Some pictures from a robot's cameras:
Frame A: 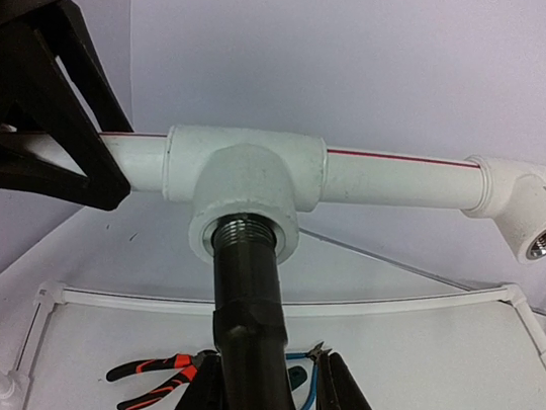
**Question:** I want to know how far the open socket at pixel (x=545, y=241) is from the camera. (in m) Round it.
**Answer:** roughly 0.14 meters

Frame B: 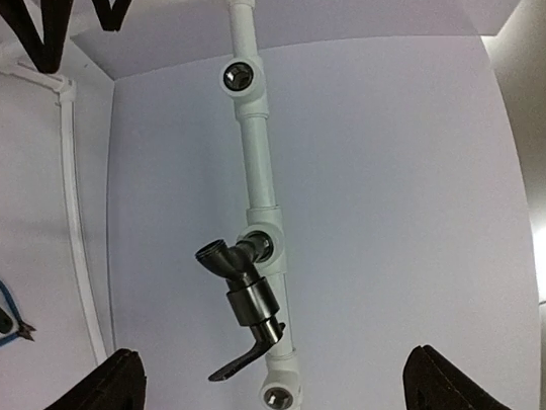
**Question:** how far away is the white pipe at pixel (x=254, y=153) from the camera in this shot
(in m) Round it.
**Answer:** roughly 0.34 meters

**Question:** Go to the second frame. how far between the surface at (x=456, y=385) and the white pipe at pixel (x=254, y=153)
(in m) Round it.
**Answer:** roughly 0.29 meters

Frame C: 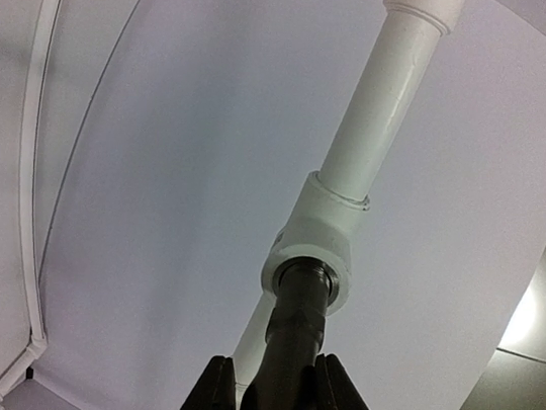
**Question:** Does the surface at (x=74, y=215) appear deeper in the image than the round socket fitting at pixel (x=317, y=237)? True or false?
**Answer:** true

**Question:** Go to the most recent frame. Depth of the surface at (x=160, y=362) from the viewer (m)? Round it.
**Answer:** roughly 0.60 meters

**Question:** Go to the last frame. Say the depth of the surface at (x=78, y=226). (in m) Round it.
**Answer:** roughly 0.58 meters

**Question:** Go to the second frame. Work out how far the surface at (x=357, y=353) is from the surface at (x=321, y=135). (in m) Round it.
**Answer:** roughly 0.44 meters

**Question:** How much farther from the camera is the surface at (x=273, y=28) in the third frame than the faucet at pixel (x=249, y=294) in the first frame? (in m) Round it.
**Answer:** 0.44 meters

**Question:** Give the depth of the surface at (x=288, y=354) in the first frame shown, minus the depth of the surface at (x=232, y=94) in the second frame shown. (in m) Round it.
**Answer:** 0.17 meters

